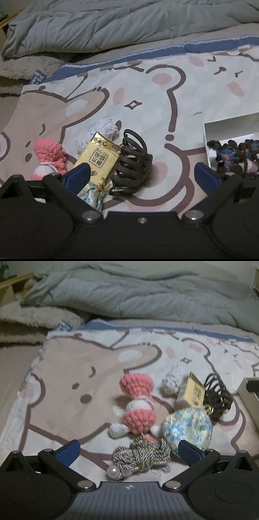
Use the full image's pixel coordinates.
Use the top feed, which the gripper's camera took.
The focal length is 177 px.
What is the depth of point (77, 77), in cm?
48.9
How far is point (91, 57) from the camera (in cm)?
63.3
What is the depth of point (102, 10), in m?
0.607
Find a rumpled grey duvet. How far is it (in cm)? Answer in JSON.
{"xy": [151, 8], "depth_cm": 56.2}
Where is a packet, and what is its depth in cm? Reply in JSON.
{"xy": [98, 159], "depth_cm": 26.6}
